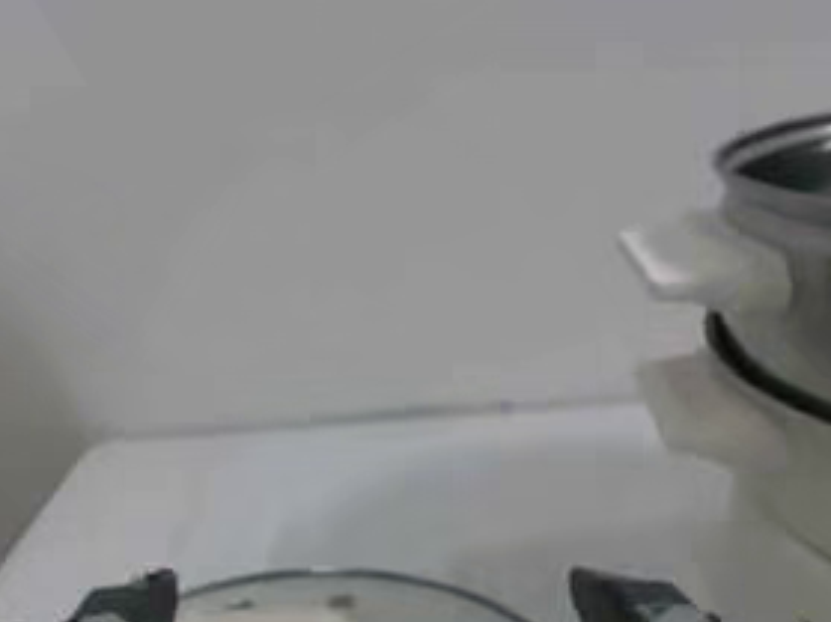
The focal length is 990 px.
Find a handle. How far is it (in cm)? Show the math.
Pixel: (704, 266)
Edge pixels: (629, 261), (784, 261)
Apparent size = 784 - 629 = 155 px
Physical size ≈ 5.4 cm
Depth = focal length × physical size / apparent size = 990 × 5.4 / 155 = 34.5 cm
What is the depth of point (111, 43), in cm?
67.5
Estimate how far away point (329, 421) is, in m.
0.754
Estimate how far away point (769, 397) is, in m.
0.340
